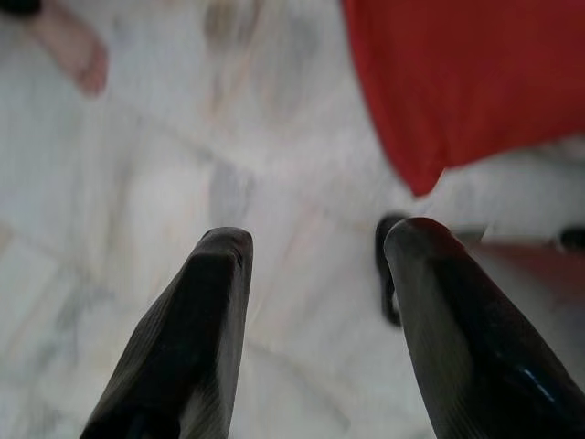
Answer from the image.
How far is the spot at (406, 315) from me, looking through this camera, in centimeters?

The spot at (406, 315) sits about 9.2 centimeters away.

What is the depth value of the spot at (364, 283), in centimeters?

It's roughly 63.8 centimeters from the lens.

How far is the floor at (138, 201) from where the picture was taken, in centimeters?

67.7 centimeters.

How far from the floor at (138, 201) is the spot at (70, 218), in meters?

Roughly 0.144 meters.

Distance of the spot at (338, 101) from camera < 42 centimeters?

No.

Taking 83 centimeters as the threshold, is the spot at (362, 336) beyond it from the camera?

No.

